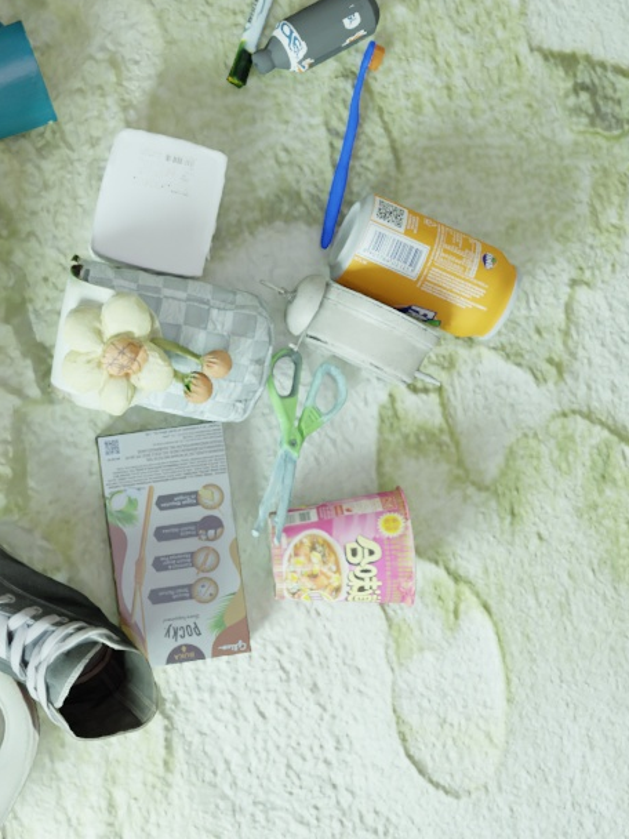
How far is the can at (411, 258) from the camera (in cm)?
103.2
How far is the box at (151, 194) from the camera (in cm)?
103.2
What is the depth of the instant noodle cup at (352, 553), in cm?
101.3
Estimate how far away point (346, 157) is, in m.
1.055
